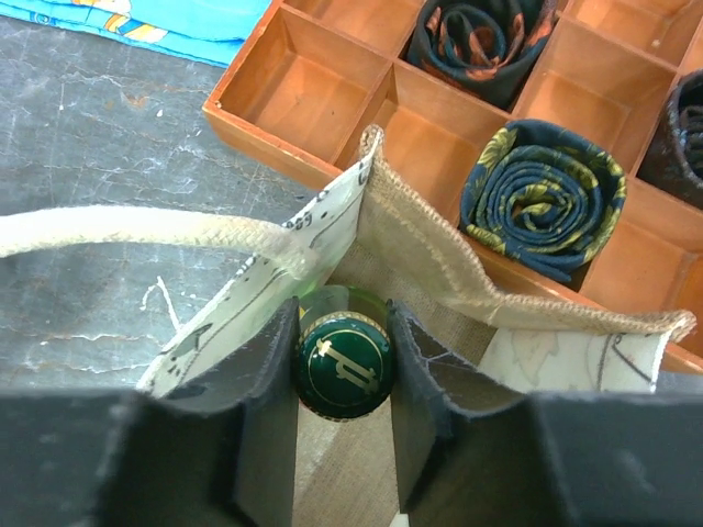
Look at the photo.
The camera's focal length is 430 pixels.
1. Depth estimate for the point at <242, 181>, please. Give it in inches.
12.0 in
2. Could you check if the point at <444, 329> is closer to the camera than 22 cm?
No
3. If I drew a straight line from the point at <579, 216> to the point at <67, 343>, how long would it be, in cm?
34.0 cm
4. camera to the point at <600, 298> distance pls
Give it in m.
0.295 m
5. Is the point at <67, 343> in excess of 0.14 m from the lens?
Yes
